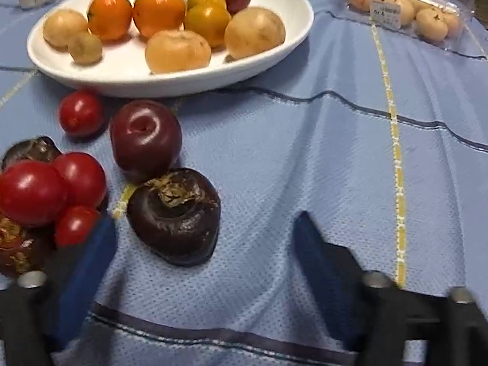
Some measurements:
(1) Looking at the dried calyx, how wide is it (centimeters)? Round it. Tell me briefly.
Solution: About 4 centimeters, judging by the image.
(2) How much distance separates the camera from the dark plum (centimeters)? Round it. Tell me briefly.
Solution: Roughly 15 centimeters.
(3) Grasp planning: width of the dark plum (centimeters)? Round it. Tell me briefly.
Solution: Best guess: 4 centimeters.
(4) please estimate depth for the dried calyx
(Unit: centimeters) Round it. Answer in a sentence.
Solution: It's 13 centimeters away.
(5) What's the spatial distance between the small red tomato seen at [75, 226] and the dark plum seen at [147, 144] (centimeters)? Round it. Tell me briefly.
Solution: About 5 centimeters apart.
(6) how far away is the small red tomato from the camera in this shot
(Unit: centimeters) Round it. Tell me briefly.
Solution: 13 centimeters, roughly.
